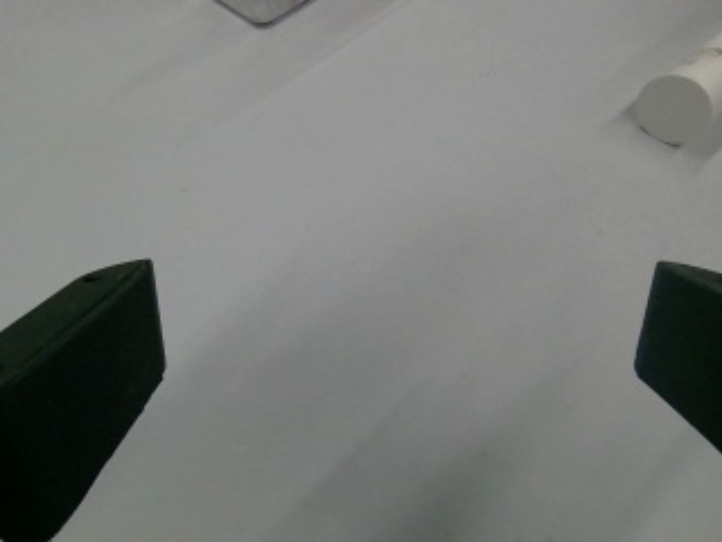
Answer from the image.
How far do you reckon point (497,391) is from point (181,412) in centimetres? Answer: Straight line: 9.7 centimeters.
closer to camera: point (465,66) or point (450,360)? Answer: That's point (450,360).
Estimate depth: point (687,434). Report lengths in centimetres. Answer: Its depth is about 13.4 centimeters.
So how far away from us is point (145,46) in this picture in centimetres? Answer: Roughly 25.3 centimeters from the viewpoint.
Is point (497,391) less than 7.5 centimeters away from where the picture was taken? Write 1 for yes and 0 for no. Answer: 0
Which sits closer to the camera, point (181,412) or point (657,315), in this frame? Answer: Point (657,315) is closer to the camera.
